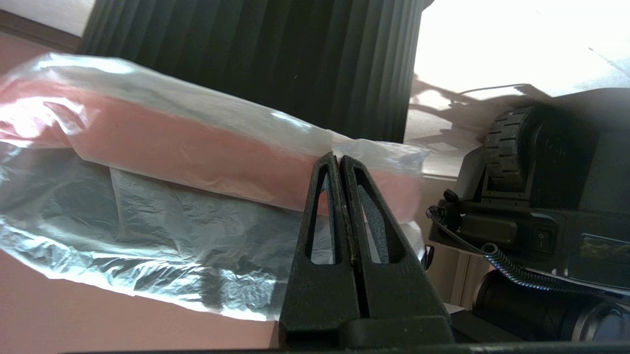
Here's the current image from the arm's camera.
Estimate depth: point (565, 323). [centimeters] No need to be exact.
44 cm
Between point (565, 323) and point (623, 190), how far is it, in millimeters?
197 mm
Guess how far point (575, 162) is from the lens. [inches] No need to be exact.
18 in
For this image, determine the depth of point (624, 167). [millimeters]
401 mm
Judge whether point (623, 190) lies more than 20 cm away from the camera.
Yes
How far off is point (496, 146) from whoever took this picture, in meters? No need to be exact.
0.49 m
